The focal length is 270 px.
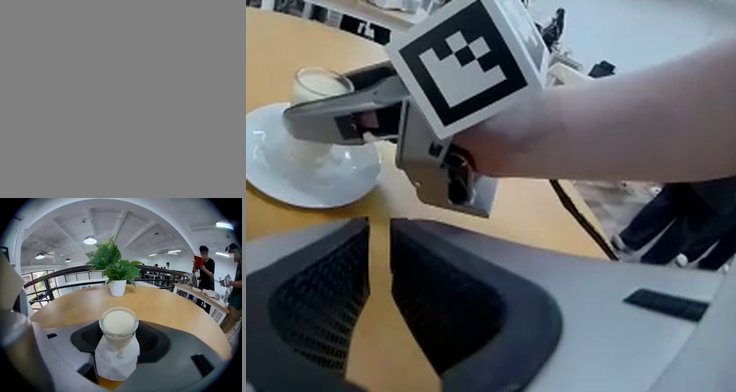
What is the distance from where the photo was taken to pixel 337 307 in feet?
0.296

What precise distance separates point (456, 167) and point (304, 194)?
4.92 inches

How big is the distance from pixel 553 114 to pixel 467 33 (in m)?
0.082

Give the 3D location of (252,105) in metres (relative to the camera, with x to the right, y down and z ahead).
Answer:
(-0.257, -0.082, 0.205)

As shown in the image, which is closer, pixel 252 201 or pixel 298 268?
pixel 298 268

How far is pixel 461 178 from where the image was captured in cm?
21.3

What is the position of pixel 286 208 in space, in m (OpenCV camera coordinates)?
(-0.153, 0.022, 0.175)

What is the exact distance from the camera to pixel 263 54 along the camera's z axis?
0.270 meters

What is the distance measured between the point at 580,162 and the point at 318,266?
0.538ft

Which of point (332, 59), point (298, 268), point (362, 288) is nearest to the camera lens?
point (298, 268)

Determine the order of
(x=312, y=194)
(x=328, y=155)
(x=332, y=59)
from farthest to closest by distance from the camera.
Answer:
(x=332, y=59) > (x=328, y=155) > (x=312, y=194)

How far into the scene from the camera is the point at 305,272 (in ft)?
0.220

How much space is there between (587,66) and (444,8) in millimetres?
6349

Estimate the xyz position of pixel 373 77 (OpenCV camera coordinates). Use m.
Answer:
(-0.103, -0.105, 0.211)

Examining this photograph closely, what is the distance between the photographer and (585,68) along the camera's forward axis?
554.4 cm

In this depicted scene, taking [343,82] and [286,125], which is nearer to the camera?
[286,125]

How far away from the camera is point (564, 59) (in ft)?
18.299

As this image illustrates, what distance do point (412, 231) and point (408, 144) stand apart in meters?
0.078

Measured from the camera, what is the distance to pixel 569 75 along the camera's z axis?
2881 mm

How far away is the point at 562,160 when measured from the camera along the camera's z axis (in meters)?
0.189

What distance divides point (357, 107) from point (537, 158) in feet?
0.412

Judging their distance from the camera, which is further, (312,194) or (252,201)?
(312,194)

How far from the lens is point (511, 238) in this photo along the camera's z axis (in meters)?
0.315
